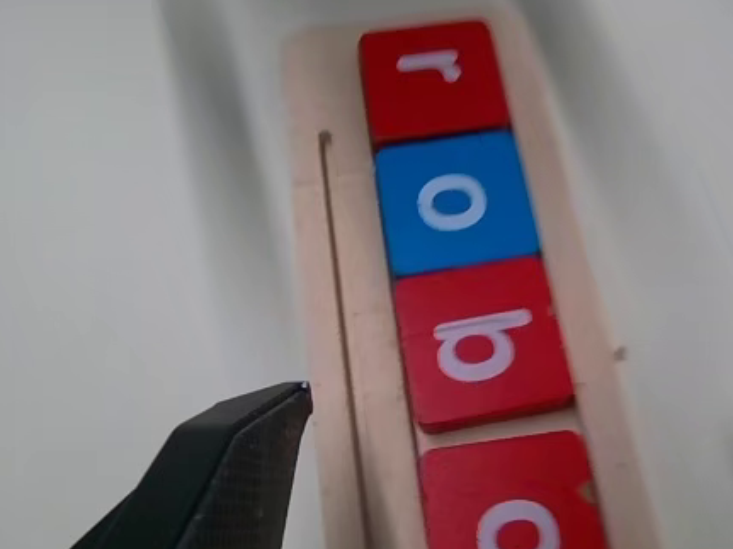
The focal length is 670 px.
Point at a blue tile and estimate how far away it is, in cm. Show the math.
Position in the image: (453, 194)
Edges: (383, 214), (525, 190)
Apparent span = √((525 - 383)² + (214 - 190)²) = 144 px
Real span ≈ 2.8 cm
Depth = focal length · real span / apparent span = 670 · 2.8 / 144 = 13.0 cm
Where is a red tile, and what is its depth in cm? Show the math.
Position in the image: (514, 526)
Edges: (429, 540), (599, 514)
Apparent span = √((599 - 429)² + (540 - 514)²) = 172 px
Real span ≈ 2.8 cm
Depth = focal length · real span / apparent span = 670 · 2.8 / 172 = 10.9 cm
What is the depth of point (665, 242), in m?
0.142
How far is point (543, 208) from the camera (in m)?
0.134
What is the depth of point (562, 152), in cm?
14.8
